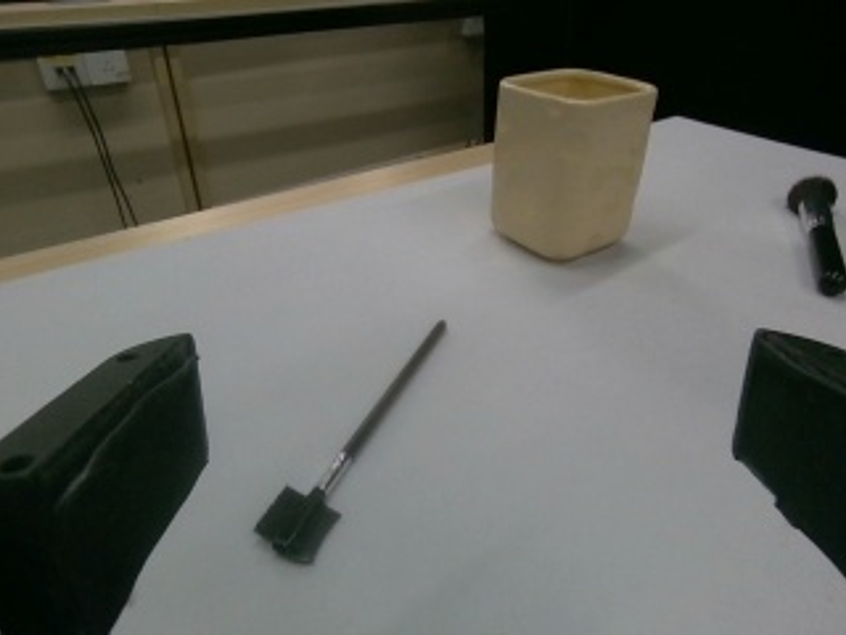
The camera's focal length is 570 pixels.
Someone told to hand over the right one of the thick black powder brush located at (818, 236) and the cream square cup, as seen in this photo, gives the thick black powder brush located at (818, 236). Was that wrong?
no
If the cream square cup were pushed directly away from the thin black flat brush located at (363, 437), would it move to the left or right in the image?
right
Explaining to a person looking back at the camera: is the thin black flat brush located at (363, 437) on their left or right relative to the thick black powder brush located at (818, 236)?
right
